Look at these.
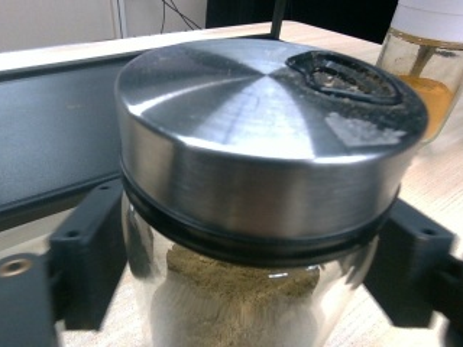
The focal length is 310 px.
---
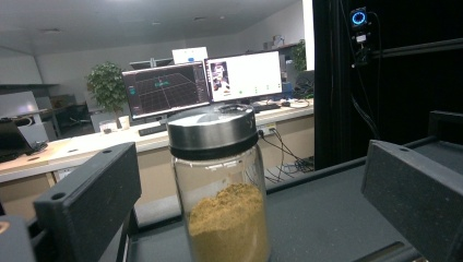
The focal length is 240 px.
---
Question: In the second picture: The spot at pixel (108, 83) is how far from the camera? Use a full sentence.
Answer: Along the camera's viewing axis, the spot at pixel (108, 83) is 330.7 cm out.

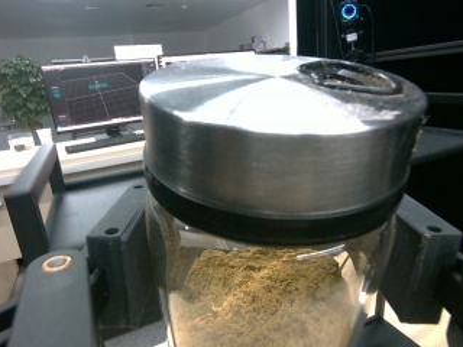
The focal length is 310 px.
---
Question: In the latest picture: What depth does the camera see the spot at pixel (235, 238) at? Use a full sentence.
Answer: The estimated depth of the spot at pixel (235, 238) from the camera is 6.2 cm.

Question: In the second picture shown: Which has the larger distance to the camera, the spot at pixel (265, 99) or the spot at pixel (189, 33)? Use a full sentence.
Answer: Out of the spot at pixel (265, 99) and the spot at pixel (189, 33), the one further from the camera is the spot at pixel (189, 33).

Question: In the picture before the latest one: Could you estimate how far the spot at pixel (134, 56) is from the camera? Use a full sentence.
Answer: From where the picture was taken, the spot at pixel (134, 56) is about 534.3 cm away.

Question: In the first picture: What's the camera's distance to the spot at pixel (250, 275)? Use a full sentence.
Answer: The camera sees the spot at pixel (250, 275) at a depth of 6.2 cm.

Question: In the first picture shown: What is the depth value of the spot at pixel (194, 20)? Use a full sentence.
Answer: The camera sees the spot at pixel (194, 20) at a depth of 161.6 cm.

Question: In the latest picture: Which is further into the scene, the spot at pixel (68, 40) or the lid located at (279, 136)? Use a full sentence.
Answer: Comparing the spot at pixel (68, 40) with the lid located at (279, 136), the object at greater depth is the spot at pixel (68, 40).

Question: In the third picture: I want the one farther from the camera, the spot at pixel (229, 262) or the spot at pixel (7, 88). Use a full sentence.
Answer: Between the spot at pixel (229, 262) and the spot at pixel (7, 88), the greater distance from the camera belongs to the spot at pixel (7, 88).

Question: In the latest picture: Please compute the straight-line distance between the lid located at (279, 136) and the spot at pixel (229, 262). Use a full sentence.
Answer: Going straight from the lid located at (279, 136) to the spot at pixel (229, 262) covers 2.9 cm.

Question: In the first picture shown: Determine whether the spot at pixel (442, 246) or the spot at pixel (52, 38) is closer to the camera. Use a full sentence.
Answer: Checking the spot at pixel (442, 246) against the spot at pixel (52, 38), the one with less depth is the spot at pixel (442, 246).

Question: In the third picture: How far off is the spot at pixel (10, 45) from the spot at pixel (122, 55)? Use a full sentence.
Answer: The estimated distance from the spot at pixel (10, 45) to the spot at pixel (122, 55) is 240.9 cm.

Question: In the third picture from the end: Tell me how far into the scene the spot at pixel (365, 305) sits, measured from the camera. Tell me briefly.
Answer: The spot at pixel (365, 305) sits 14.6 cm from the camera.

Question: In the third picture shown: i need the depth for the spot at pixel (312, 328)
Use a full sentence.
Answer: The range from the camera to the spot at pixel (312, 328) is 7.0 cm.

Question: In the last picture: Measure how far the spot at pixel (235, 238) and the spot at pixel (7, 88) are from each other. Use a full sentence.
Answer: A string stretched from the spot at pixel (235, 238) to the spot at pixel (7, 88) would measure 379.7 cm.

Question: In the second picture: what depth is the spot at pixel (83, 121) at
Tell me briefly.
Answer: The depth of the spot at pixel (83, 121) is 498.5 cm.

